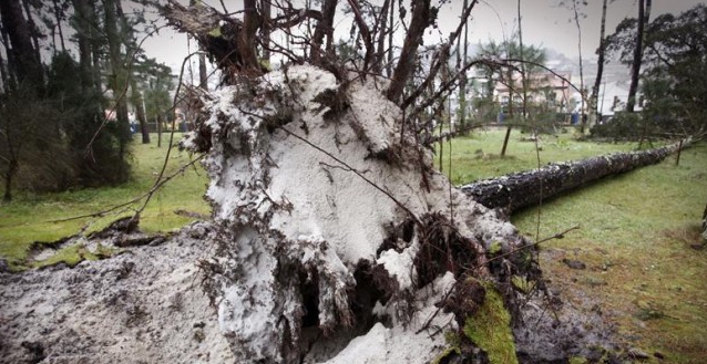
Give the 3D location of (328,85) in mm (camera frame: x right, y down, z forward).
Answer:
(-176, -683, 2511)

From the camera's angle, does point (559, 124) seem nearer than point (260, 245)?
No

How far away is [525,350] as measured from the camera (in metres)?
2.03

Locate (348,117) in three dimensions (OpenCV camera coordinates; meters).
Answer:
(-0.04, -0.46, 2.54)

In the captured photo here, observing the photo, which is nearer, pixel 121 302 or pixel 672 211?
pixel 121 302

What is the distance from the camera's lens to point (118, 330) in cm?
225

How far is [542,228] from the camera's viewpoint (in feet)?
14.4

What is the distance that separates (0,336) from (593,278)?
437 cm

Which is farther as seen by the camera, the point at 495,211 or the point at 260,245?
the point at 495,211

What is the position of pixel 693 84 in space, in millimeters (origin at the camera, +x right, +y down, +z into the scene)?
(10187, -2927, 10704)

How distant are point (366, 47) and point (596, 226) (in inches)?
148

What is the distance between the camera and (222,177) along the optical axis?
7.60 ft

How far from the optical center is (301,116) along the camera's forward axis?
2498 millimetres

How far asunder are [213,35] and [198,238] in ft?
6.42

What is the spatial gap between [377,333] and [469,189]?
286 cm

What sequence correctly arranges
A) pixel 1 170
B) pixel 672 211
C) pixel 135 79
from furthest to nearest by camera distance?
1. pixel 135 79
2. pixel 1 170
3. pixel 672 211

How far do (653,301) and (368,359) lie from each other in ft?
8.37

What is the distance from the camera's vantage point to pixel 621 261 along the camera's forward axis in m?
3.51

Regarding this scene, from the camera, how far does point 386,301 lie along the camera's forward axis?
1933mm

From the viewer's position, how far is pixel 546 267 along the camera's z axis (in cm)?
341

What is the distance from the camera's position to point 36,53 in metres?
7.59

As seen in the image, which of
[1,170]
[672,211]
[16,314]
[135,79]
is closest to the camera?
[16,314]

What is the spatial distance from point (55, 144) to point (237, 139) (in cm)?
625
